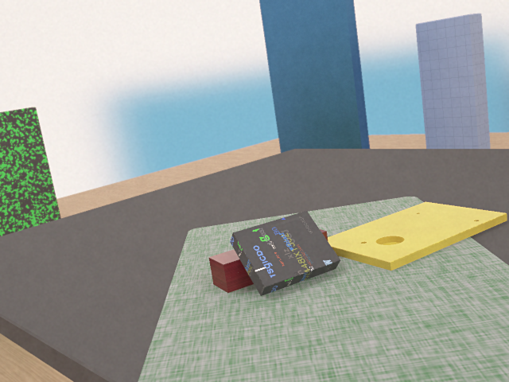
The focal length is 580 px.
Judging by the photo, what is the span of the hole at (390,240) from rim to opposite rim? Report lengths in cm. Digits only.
3.2

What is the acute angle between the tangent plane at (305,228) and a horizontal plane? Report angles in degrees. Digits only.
42

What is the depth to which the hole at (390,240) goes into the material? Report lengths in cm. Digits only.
0.7

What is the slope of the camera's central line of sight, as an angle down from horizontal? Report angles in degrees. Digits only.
12

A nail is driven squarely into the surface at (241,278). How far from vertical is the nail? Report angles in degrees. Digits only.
90

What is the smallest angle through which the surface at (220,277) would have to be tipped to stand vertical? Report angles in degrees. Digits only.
0

